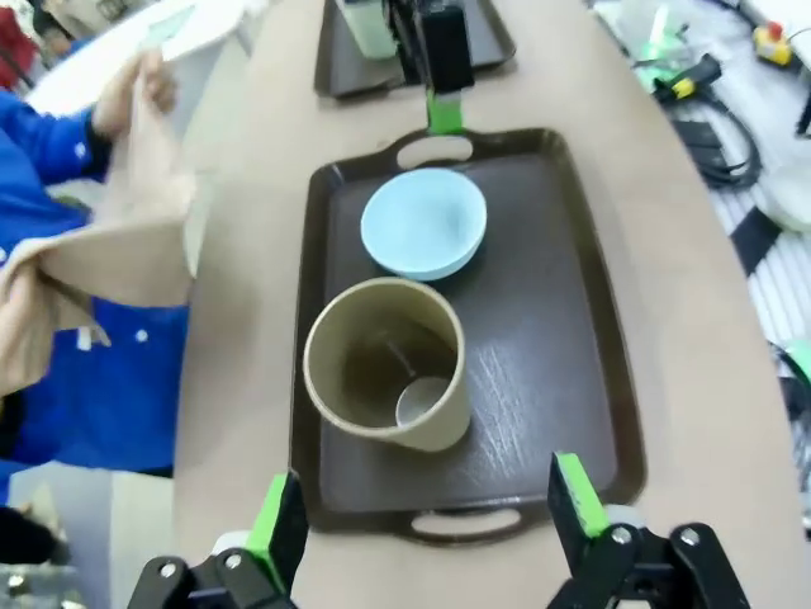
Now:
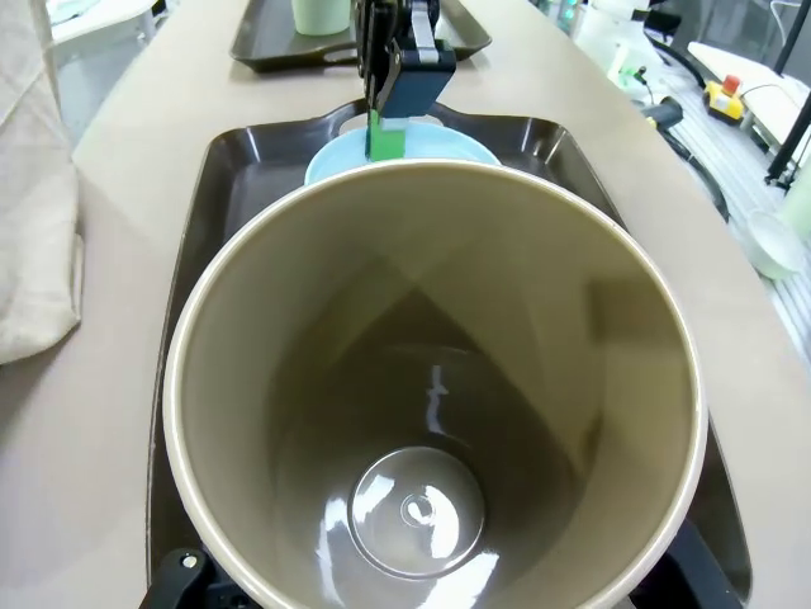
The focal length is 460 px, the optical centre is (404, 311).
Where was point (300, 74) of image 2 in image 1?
[371, 99]
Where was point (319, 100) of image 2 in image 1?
[385, 126]
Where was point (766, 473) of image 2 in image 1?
[698, 403]
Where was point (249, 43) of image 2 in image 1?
[326, 80]
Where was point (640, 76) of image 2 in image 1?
[681, 35]
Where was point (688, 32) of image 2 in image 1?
out of view
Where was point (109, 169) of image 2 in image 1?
[241, 195]
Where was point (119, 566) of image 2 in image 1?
[274, 444]
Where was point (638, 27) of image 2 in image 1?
out of view
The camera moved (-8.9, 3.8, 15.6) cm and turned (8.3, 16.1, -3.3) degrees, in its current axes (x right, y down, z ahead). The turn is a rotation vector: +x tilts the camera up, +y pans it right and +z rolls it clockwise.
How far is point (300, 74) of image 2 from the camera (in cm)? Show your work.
Match in image 1: (371, 99)
Lens distortion: too large to triangulate
Estimated depth ≈ 42.9 cm
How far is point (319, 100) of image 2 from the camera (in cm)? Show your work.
Match in image 1: (385, 126)
Lens distortion: too large to triangulate
Estimated depth ≈ 39.8 cm
